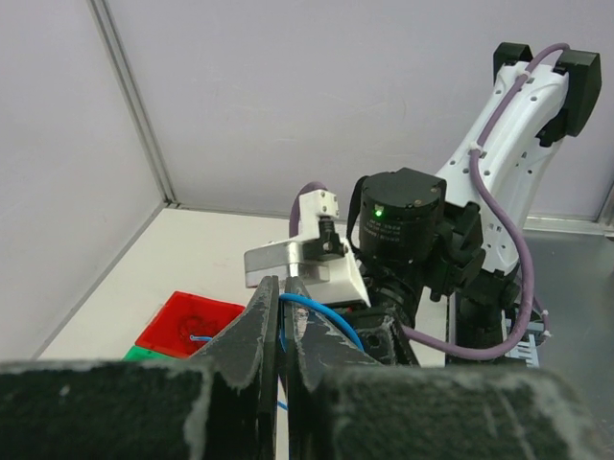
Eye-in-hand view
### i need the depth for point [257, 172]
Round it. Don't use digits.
forty inches

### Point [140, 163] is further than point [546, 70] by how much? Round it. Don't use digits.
twenty-three inches

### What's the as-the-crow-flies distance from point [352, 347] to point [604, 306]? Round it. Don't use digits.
thirty-two inches

